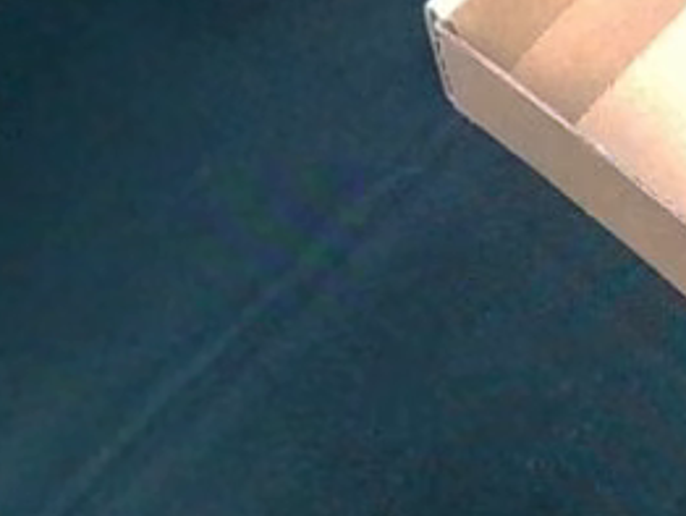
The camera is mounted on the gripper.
<question>I'm trying to tell which is farther from the camera, point <205, 512> or point <171, 69>.</question>
<answer>Of point <205, 512> and point <171, 69>, the one sitting further away is point <171, 69>.</answer>
<question>I'm trying to tell which is farther from the camera, point <613, 506> or point <1, 74>.</question>
<answer>Of point <613, 506> and point <1, 74>, the one sitting further away is point <1, 74>.</answer>
<question>Depth to point <367, 161>, please. Roughly is fine.</question>
<answer>Relative to the camera, point <367, 161> sits at a depth of 24 cm.</answer>
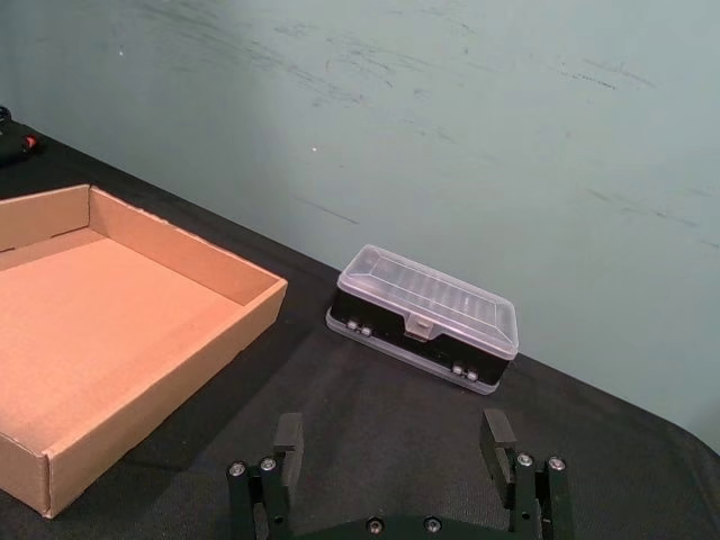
<question>I'm trying to tell which is farther from the camera, point <381, 185> or point <195, 410>.</question>
<answer>Of point <381, 185> and point <195, 410>, the one sitting further away is point <381, 185>.</answer>
<question>I'm trying to tell which is farther from the camera, point <249, 147> or point <684, 306>.</question>
<answer>Of point <249, 147> and point <684, 306>, the one sitting further away is point <249, 147>.</answer>
<question>Depth to point <165, 86>, please. Roughly is fine.</question>
<answer>Relative to the camera, point <165, 86> sits at a depth of 76 cm.</answer>
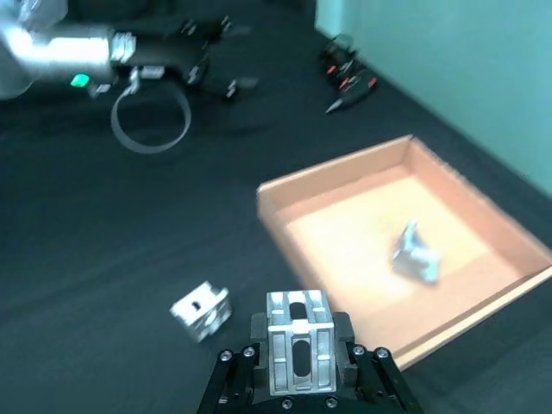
<question>I'm trying to tell which is farther from the camera, point <511, 383> or the held iron seen at <299, 352>.</question>
<answer>Of point <511, 383> and the held iron seen at <299, 352>, the one sitting further away is point <511, 383>.</answer>
<question>I'm trying to tell which is farther from the camera, point <142, 162> or point <435, 40>.</question>
<answer>Of point <142, 162> and point <435, 40>, the one sitting further away is point <435, 40>.</answer>
<question>Depth to point <335, 155>, please. Roughly is fine.</question>
<answer>Relative to the camera, point <335, 155> sits at a depth of 44 cm.</answer>
